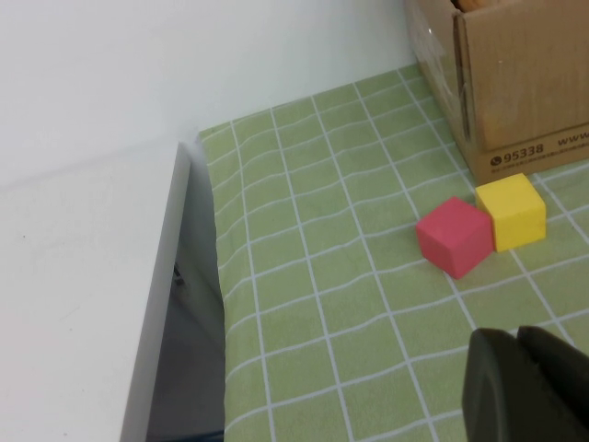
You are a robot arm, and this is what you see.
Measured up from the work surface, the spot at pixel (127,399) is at zero centimetres.
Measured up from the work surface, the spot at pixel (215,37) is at eleven centimetres.
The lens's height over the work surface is thirty-four centimetres.
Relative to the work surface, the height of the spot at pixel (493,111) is eight centimetres.
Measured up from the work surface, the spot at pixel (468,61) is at thirteen centimetres.
